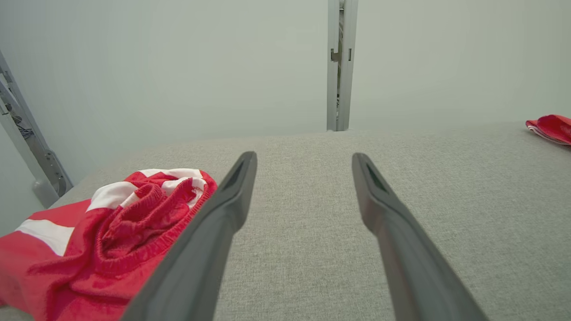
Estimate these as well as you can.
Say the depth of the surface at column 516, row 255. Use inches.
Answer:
8.7 in.
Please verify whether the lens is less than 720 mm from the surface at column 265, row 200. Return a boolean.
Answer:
True
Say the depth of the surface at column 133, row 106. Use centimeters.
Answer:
76.4 cm.
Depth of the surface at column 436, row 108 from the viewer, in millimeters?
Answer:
776 mm.
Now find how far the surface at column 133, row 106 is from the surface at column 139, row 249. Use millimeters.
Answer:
690 mm.
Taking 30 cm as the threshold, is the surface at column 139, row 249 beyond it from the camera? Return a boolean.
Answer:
False
